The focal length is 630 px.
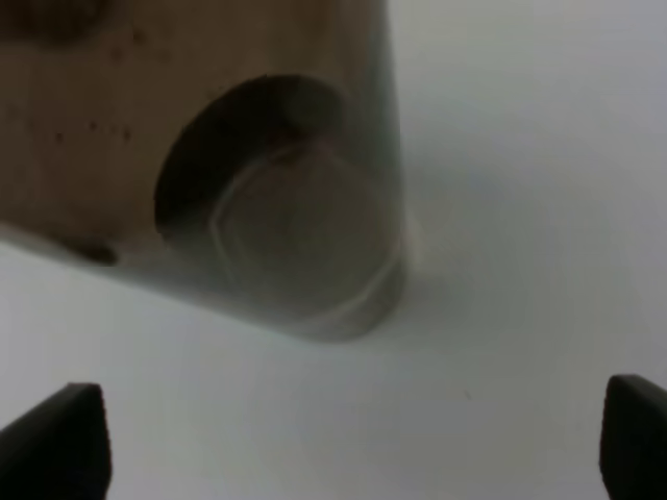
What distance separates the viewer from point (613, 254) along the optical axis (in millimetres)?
242

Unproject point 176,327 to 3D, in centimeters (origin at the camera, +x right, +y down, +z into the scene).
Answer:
(-6.3, 3.0, 25.1)

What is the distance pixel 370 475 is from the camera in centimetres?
23.4

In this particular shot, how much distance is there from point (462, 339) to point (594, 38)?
0.133 metres

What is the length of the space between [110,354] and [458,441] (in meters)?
0.137

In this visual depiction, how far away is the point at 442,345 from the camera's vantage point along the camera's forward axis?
241 mm

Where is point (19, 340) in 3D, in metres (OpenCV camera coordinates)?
(-0.126, 0.036, 0.256)

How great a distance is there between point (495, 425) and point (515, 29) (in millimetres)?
158

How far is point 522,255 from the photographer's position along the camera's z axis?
0.245 metres

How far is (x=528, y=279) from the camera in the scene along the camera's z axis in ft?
0.796

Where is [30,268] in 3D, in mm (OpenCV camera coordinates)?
(-124, 7, 262)

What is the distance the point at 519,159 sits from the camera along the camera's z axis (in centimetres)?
25.2

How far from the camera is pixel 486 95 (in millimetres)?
258

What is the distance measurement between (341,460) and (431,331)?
0.059 m

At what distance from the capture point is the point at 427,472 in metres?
0.233

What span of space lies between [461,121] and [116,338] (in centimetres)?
16.3

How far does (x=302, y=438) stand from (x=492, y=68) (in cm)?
16.5

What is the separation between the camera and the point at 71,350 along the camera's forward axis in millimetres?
253
